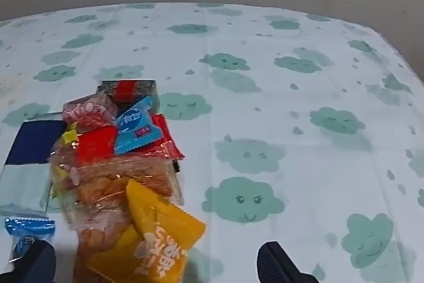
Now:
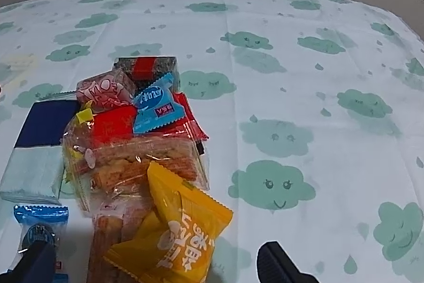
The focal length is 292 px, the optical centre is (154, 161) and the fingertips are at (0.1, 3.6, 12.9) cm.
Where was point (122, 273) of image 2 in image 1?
[103, 279]
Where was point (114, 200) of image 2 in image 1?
[97, 214]
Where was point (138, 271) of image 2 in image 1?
[117, 277]
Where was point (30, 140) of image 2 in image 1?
[19, 158]
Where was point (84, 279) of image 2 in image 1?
out of view
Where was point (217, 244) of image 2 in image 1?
[190, 254]
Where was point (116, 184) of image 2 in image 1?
[99, 200]
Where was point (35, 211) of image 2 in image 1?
[24, 224]
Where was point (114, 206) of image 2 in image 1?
[97, 219]
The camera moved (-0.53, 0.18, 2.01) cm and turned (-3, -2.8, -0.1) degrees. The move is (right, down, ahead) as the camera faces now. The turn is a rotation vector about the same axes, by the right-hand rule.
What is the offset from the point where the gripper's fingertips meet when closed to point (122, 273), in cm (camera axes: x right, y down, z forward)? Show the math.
Match in image 1: (103, 279)
Lens distortion: too large to triangulate
Depth ≈ 16.4 cm
Right of the camera ≈ -1.9 cm
Down from the camera ≈ 6.6 cm
From the fingertips = (right, down, depth) - fingertips = (-1.9, 6.6, 16.4) - (0.1, 3.6, 12.9) = (-2.0, 3.0, 3.5) cm
Would closing now pinch that exact spot? no
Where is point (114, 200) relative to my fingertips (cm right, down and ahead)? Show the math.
Match in image 1: (97, 214)
Lens distortion: small
With the camera's turn undone = (97, 214) rotated by (3, 2.8, 0.1) degrees = (112, 198)
Shift in x = 112 - 114 = -2 px, too small to triangulate
Depth ≈ 19.8 cm
Right of the camera = (x - centre x) × depth / focal length = (114 - 154) × 19.8 / 292 = -2.7 cm
Down from the camera = (y - centre y) × depth / focal length = (200 - 161) × 19.8 / 292 = 2.6 cm
From the fingertips = (right, down, depth) - fingertips = (-2.7, 2.6, 19.8) - (0.1, 3.6, 12.9) = (-2.8, -1.0, 6.9) cm
Would closing now pinch that exact spot? no
